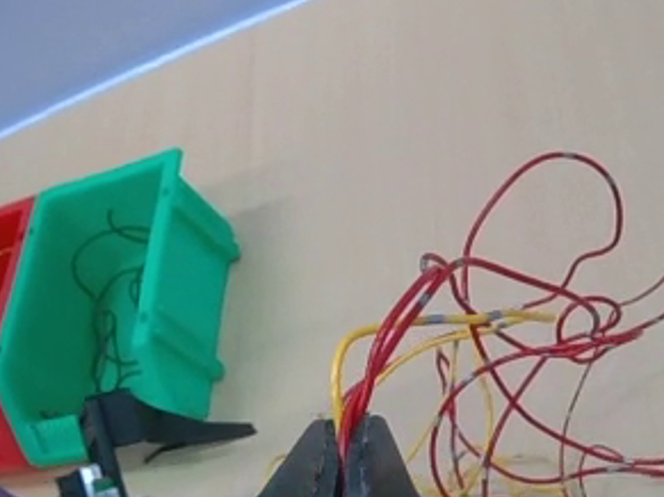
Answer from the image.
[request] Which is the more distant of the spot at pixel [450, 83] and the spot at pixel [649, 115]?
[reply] the spot at pixel [450, 83]
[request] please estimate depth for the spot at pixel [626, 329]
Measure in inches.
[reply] ~18 inches
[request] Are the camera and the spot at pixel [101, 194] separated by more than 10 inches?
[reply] yep
